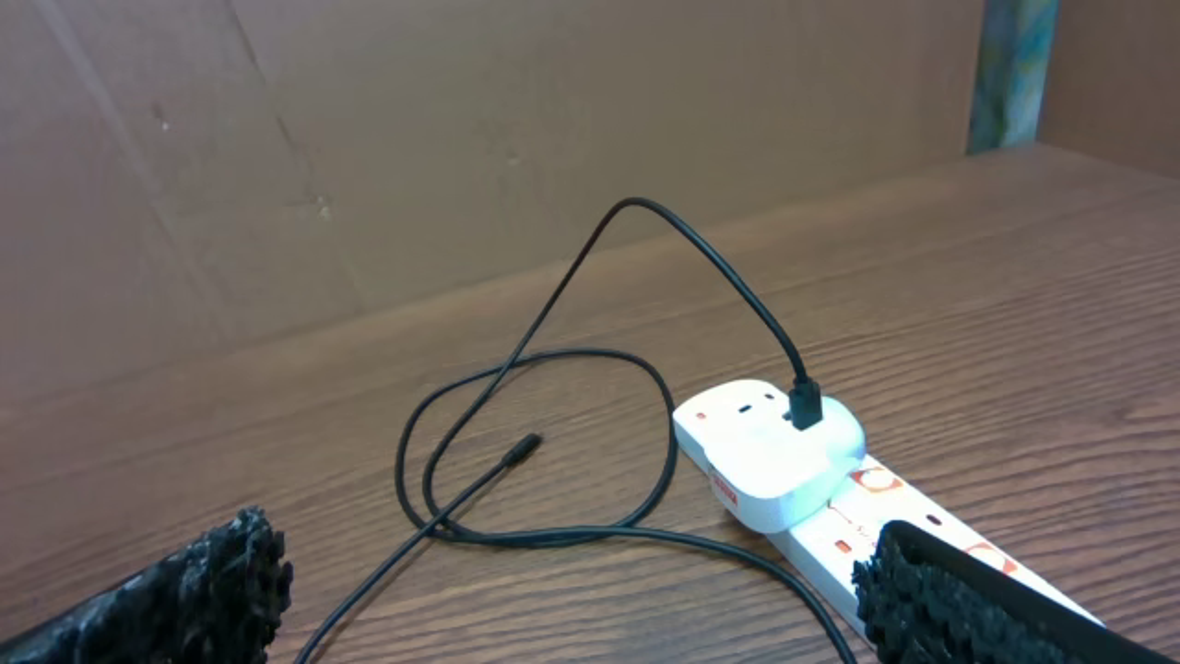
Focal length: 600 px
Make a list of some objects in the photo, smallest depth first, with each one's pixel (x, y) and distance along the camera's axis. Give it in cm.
- white power strip: [817, 493]; 25.7 cm
- white plug adapter: [771, 474]; 25.9 cm
- black cable: [806, 410]; 26.1 cm

